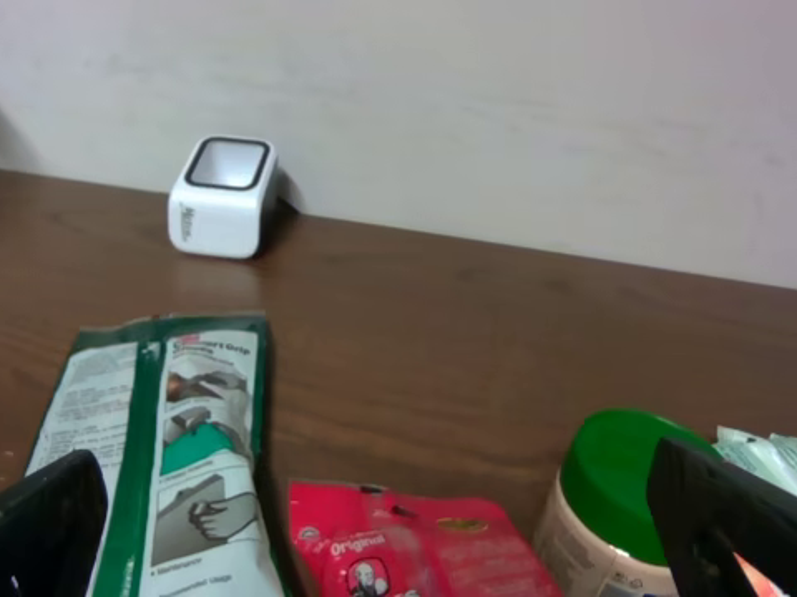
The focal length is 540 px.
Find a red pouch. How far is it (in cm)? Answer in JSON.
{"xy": [389, 544], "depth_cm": 23.0}
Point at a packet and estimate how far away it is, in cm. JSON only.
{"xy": [160, 390], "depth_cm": 31.5}
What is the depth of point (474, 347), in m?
0.43
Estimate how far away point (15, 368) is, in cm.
36.2
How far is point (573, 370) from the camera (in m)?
0.42
